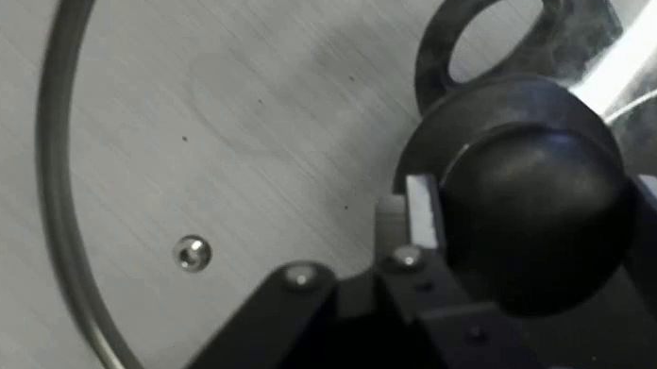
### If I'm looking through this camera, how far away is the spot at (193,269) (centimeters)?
40.2 centimeters

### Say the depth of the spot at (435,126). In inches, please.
6.9 inches

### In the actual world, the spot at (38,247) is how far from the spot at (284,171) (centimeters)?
14.4 centimeters

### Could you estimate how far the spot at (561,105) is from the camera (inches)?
6.7 inches

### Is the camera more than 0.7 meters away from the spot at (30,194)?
No

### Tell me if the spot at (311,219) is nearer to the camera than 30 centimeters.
No

